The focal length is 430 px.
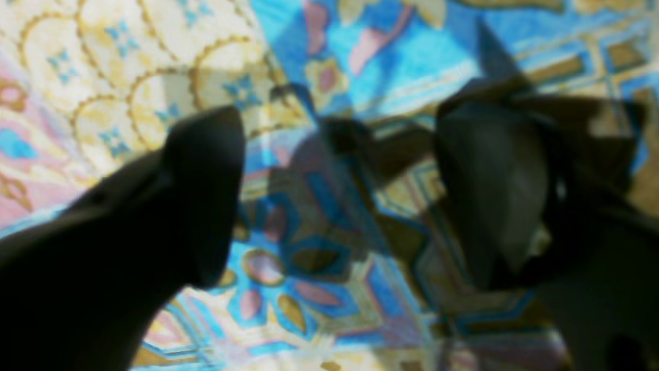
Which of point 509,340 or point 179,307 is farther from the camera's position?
point 179,307

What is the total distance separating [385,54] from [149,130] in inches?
3.48

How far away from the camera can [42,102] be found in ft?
0.534

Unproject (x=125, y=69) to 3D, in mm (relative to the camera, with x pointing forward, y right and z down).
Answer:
(145, -67, -38)

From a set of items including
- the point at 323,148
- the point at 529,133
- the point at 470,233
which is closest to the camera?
the point at 529,133

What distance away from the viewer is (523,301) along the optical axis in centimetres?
13.7

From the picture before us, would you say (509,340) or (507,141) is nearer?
(507,141)

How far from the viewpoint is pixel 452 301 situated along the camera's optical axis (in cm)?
14.6

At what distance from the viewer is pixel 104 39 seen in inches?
5.61

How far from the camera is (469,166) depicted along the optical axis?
88 mm

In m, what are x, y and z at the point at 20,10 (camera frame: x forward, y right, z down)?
(0.147, -0.102, -0.058)

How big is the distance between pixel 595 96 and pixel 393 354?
0.115 meters

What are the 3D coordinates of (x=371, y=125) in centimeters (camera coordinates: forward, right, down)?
(12.7, 1.3, -1.8)

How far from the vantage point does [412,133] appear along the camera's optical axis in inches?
4.87

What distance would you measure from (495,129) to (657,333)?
0.040m

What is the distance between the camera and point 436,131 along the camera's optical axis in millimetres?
118

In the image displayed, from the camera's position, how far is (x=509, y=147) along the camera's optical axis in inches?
2.79

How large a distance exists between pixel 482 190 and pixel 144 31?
114 millimetres

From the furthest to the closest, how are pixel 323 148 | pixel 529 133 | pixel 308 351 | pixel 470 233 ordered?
1. pixel 308 351
2. pixel 323 148
3. pixel 470 233
4. pixel 529 133

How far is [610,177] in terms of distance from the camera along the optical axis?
111 millimetres

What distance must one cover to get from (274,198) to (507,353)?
0.098 meters

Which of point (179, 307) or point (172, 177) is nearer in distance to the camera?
point (172, 177)
